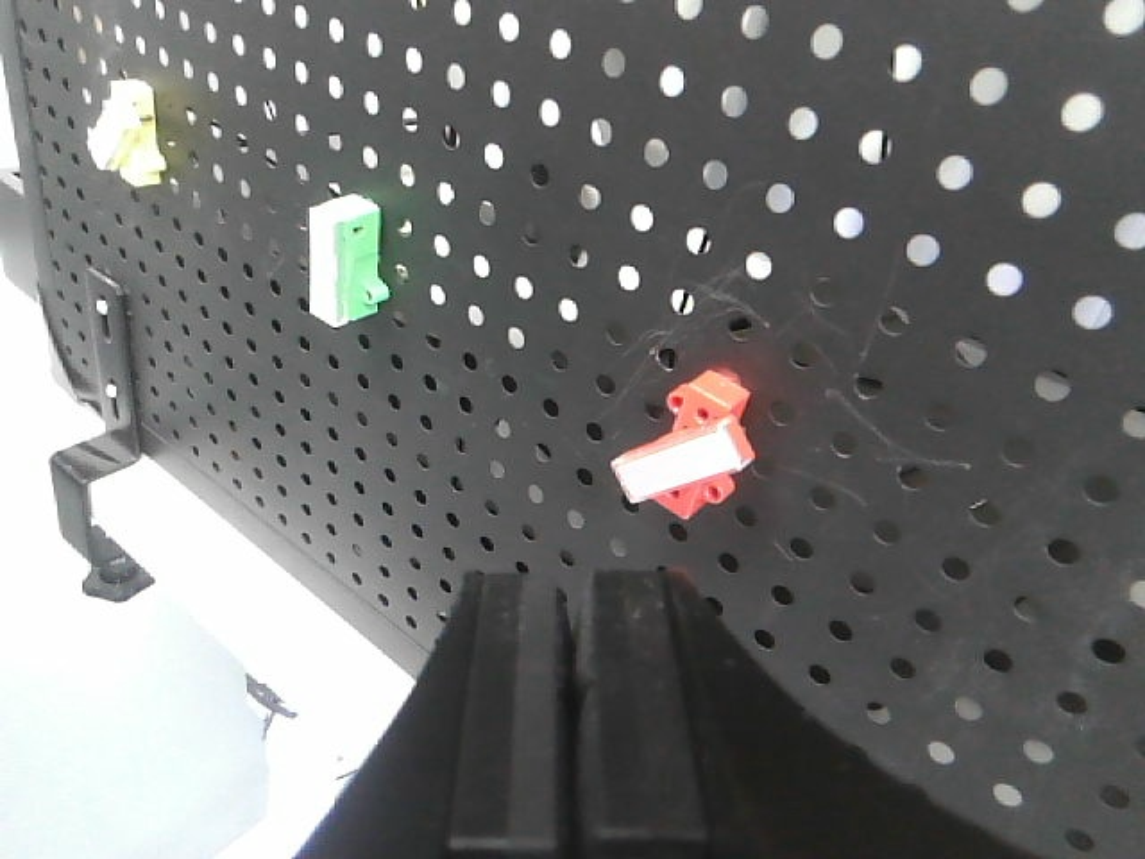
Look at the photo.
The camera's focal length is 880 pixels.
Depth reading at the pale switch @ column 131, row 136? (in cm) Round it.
Depth: 33 cm.
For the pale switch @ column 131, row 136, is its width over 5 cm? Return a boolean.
false
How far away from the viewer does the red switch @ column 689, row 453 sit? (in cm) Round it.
The camera is 22 cm from the red switch @ column 689, row 453.
